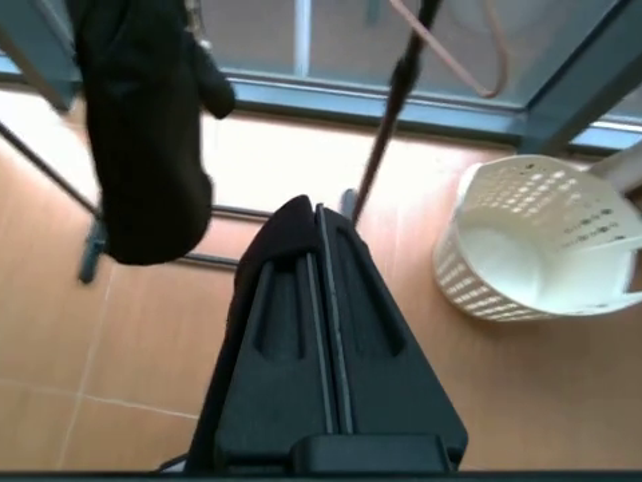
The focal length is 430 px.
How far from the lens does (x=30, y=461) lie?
108.9 centimetres

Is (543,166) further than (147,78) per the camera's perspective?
Yes

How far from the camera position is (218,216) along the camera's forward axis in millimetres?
1357

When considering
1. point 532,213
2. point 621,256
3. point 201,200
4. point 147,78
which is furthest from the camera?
point 532,213

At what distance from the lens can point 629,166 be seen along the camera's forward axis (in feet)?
3.924

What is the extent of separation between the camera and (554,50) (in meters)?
1.221

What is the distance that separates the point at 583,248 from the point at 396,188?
1.747 ft

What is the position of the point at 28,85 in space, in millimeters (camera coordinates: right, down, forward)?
(-1081, -577, 1486)

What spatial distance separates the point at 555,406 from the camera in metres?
1.242

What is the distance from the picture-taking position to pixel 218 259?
129.4cm

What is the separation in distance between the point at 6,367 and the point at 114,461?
0.426m

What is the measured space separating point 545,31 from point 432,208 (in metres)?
0.546

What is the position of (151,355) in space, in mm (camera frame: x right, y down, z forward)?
(-495, 333, 1210)

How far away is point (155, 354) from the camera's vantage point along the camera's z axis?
121.3cm

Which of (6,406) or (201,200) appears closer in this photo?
(201,200)

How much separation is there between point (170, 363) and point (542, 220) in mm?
1138

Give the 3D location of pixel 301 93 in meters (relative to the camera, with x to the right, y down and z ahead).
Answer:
(-0.071, -0.495, 1.449)

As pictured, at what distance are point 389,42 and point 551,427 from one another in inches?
45.40

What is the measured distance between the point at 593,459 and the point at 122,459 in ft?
4.114

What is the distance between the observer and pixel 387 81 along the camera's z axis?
141.4 centimetres

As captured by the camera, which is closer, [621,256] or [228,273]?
[621,256]

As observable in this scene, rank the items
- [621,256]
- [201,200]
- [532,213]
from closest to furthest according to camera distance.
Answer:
[201,200], [621,256], [532,213]

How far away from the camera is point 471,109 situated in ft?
4.785
